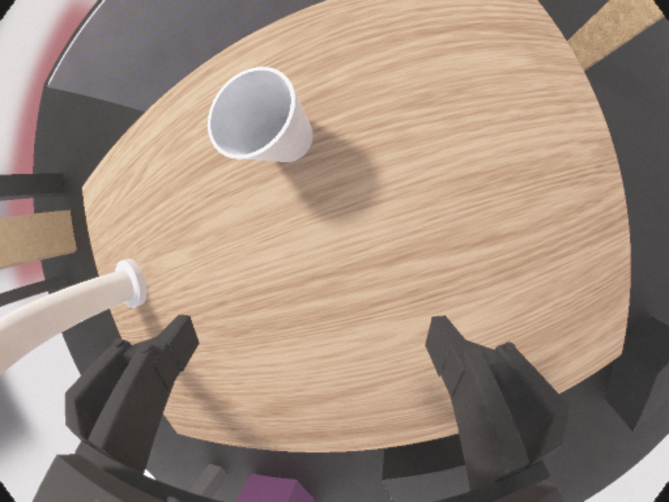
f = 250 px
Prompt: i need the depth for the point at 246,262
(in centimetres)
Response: 30.6

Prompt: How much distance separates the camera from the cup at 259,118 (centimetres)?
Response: 24.3

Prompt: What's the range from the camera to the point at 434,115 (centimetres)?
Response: 23.4

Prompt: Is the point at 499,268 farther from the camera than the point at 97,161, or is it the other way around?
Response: point at 97,161

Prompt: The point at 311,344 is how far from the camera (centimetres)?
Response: 30.6

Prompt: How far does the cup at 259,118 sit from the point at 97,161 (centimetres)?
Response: 204.3

